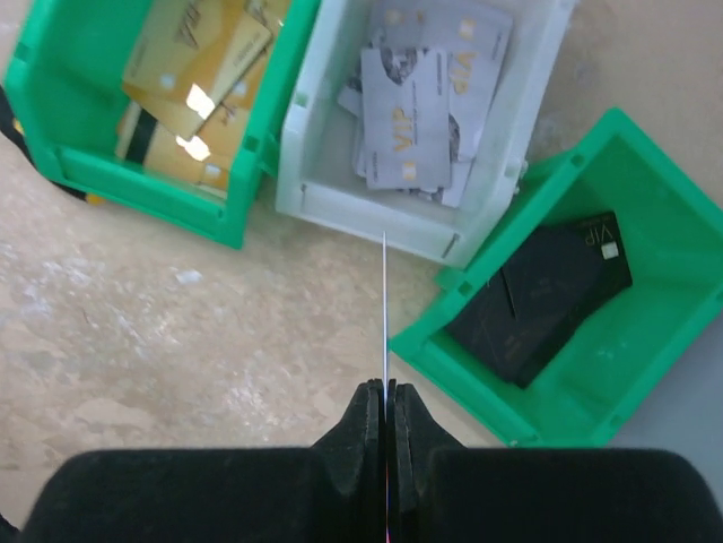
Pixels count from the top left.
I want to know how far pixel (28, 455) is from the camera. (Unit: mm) About 343 millimeters
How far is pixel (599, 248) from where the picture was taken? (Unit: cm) About 32.1 centimeters
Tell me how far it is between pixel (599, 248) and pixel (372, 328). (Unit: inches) About 6.4 inches
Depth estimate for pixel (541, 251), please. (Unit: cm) About 31.9 centimeters
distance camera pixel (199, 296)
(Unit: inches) About 13.1 inches
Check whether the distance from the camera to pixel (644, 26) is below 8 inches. No
